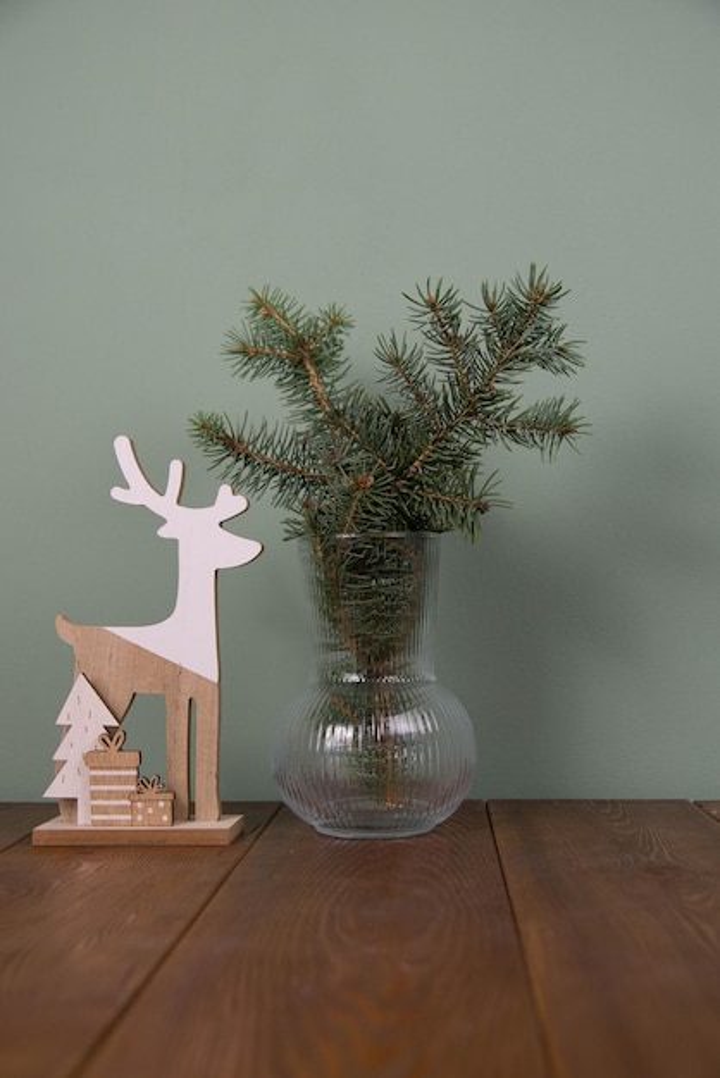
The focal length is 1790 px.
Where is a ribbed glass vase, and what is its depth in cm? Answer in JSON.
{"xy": [374, 694], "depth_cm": 116.9}
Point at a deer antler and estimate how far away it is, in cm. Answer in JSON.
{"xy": [142, 483], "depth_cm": 121.4}
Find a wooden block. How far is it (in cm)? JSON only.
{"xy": [140, 834], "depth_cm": 116.2}
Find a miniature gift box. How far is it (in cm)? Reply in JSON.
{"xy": [111, 780], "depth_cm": 117.1}
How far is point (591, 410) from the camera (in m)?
1.352
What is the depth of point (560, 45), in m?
1.375
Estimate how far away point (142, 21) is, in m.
1.400
